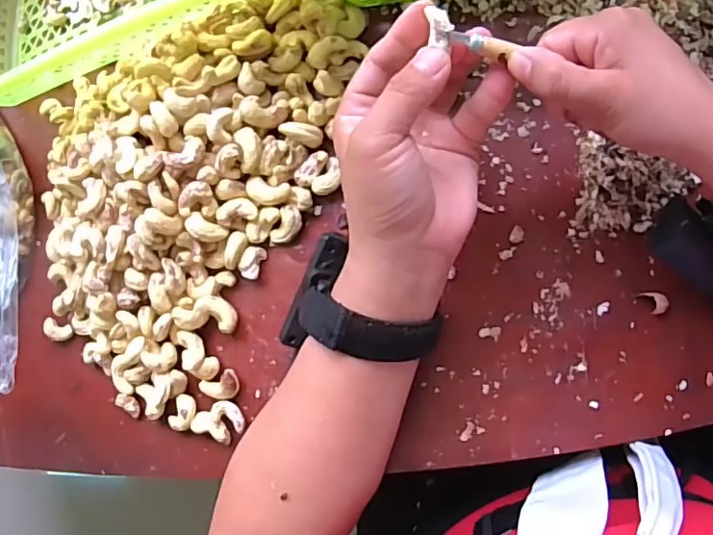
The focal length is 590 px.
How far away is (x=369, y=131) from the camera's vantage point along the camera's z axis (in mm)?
249

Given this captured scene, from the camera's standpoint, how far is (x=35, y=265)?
1.416 ft

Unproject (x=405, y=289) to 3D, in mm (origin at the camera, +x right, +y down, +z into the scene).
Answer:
(23, 10, 281)

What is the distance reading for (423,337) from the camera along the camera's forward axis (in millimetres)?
300

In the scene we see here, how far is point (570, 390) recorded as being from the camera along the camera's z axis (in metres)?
0.323

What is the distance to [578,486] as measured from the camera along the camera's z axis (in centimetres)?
29.8

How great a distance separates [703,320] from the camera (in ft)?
1.000

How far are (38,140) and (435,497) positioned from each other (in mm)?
431

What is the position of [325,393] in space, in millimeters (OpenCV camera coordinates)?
(-15, 62, 289)

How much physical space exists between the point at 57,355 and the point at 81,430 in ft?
0.206

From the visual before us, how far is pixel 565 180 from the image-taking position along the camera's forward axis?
0.332 m

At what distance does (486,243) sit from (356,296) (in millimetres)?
100

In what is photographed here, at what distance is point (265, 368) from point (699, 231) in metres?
0.269

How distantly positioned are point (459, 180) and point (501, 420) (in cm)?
14.6

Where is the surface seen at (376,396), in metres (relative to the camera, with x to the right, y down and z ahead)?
(0.010, 0.065, 0.296)

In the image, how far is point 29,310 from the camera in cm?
43.5

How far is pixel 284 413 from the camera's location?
11.91 inches
